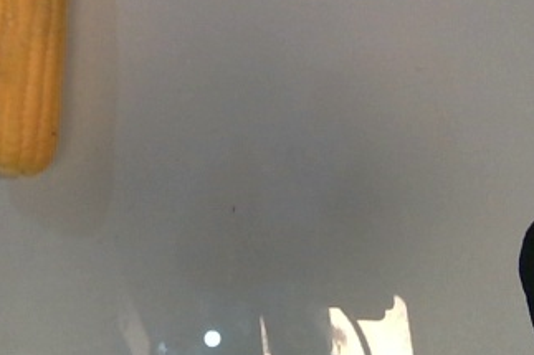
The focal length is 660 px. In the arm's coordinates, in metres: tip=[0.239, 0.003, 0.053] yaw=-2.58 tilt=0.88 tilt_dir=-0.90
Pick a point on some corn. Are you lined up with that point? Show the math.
Corn: at (12, 22)
Spot straight below the gripper: (266, 300)
Gap right in the image ≈ -0.114 m
Gap up in the image ≈ 0.120 m
Image right, in the arm's axes = (cos(yaw), sin(yaw)) = (cos(-2.58), sin(-2.58)) = (-0.846, -0.533)
Image up, in the arm's axes = (-sin(yaw), cos(yaw)) = (0.533, -0.846)
Move = gap right * image right + gap up * image up = -0.114 * (-0.846, -0.533) + 0.120 * (0.533, -0.846) = (0.160, -0.041) m
New position = tip + move = (0.239, 0.003) + (0.160, -0.041) = (0.399, -0.038) m
Distance to move = sqrt(0.160^2 + (-0.041)^2) = 0.165 m
Lined up (within 0.02 m)? 0.165 >= 0.02, so no
